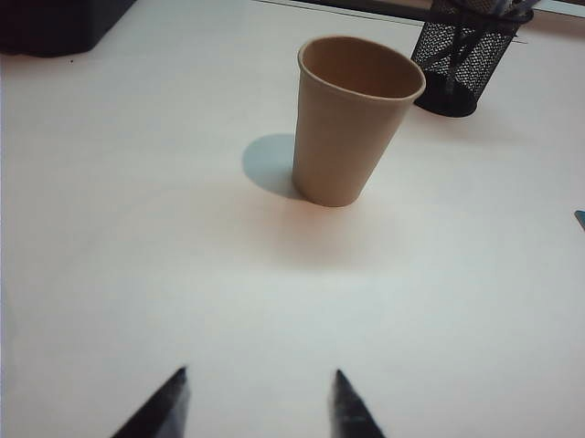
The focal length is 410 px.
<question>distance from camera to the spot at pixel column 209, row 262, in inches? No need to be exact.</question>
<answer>Somewhere near 10 in.</answer>
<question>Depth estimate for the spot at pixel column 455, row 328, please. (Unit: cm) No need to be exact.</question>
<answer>The spot at pixel column 455, row 328 sits about 24 cm away.</answer>
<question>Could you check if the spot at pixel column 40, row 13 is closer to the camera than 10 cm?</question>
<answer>No</answer>
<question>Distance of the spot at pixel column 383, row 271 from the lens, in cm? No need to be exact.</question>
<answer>About 26 cm.</answer>
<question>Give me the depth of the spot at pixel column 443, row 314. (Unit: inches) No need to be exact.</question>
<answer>About 10 in from the camera.</answer>
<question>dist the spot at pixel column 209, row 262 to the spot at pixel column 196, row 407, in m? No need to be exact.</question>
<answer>Roughly 0.08 m.</answer>
